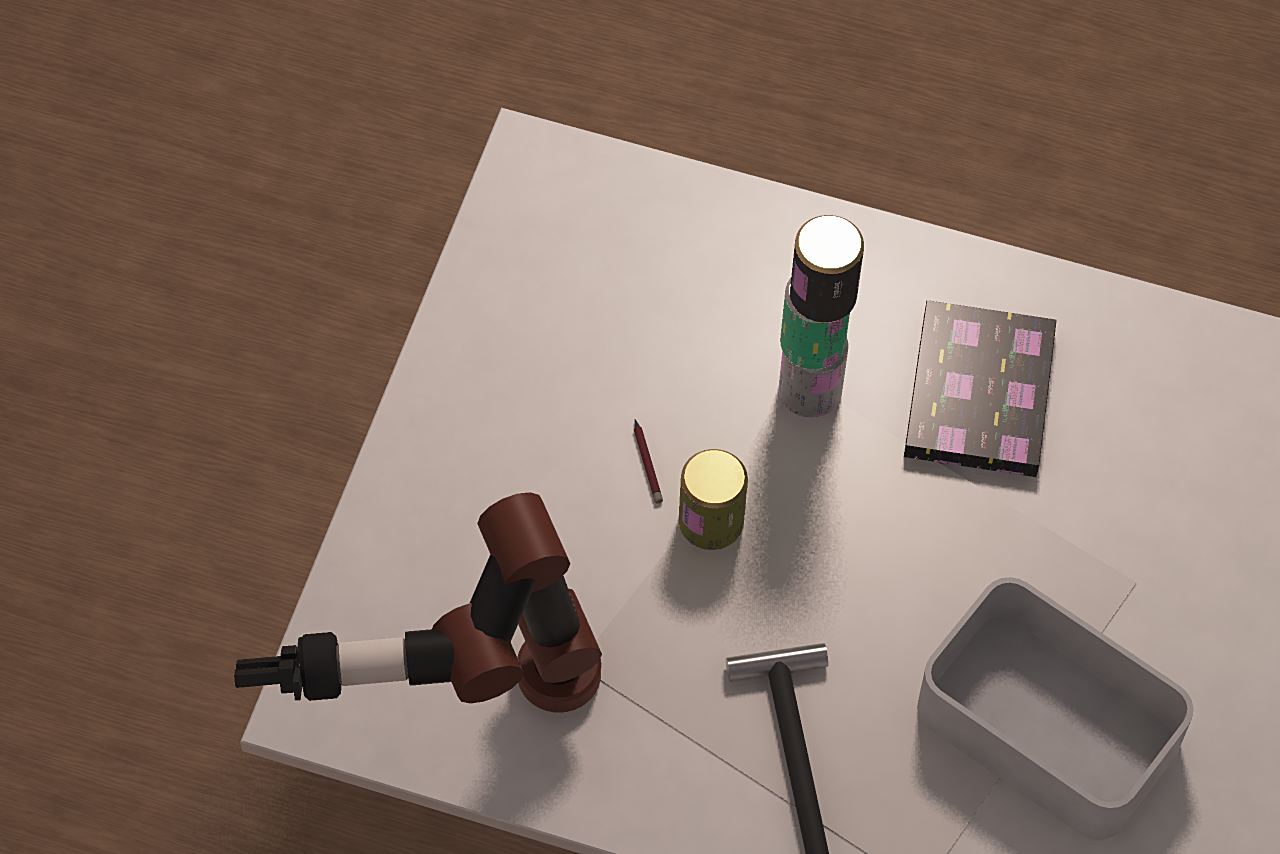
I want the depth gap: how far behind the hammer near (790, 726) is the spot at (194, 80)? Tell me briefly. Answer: Roughly 5 ft farther from the camera.
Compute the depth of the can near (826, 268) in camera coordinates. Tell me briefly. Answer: About 11 ft from the camera.
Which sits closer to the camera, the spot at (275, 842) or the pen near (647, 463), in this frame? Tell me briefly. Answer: Going with the pen near (647, 463).
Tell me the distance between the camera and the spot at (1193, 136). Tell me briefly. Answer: It's about 16 ft away.
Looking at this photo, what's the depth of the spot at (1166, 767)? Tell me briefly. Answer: It's 11 ft away.
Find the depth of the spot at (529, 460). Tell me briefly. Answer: That's 12 ft.
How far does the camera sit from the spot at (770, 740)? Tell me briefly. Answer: Roughly 11 ft from the viewpoint.
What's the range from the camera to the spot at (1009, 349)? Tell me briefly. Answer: Looks like 12 ft.
